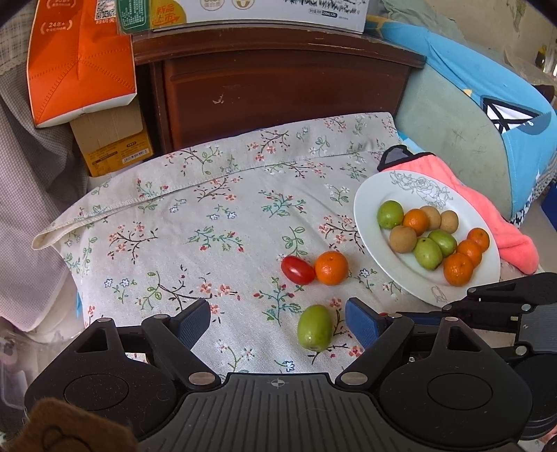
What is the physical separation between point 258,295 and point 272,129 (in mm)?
223

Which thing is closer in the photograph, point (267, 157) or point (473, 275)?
point (473, 275)

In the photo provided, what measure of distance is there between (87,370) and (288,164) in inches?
12.67

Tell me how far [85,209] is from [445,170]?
50.3 cm

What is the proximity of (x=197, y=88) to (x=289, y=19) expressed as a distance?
17.0cm

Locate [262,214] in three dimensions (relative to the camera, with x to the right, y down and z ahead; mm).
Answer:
(-17, -27, 266)

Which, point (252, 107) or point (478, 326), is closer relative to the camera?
point (478, 326)

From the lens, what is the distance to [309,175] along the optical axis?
319 mm

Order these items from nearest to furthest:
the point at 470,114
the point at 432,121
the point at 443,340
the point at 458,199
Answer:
1. the point at 443,340
2. the point at 458,199
3. the point at 470,114
4. the point at 432,121

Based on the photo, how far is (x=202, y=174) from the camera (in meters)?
0.291

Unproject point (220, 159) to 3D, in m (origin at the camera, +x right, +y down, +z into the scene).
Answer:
(-0.071, -0.097, 0.296)

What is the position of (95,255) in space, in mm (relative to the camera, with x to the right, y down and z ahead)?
(-185, 15, 215)

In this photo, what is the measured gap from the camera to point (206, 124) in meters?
0.300

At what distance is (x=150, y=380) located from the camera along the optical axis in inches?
2.14

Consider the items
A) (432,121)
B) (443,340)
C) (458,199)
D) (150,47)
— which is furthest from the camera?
(432,121)

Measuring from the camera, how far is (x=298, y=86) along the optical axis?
0.316 m

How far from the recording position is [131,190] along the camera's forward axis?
0.258 meters

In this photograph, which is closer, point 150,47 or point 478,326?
point 478,326

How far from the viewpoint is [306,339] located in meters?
0.171

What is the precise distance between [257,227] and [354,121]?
262mm

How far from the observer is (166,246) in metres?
0.231

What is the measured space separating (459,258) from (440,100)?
1.144ft

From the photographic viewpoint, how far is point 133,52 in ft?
0.588
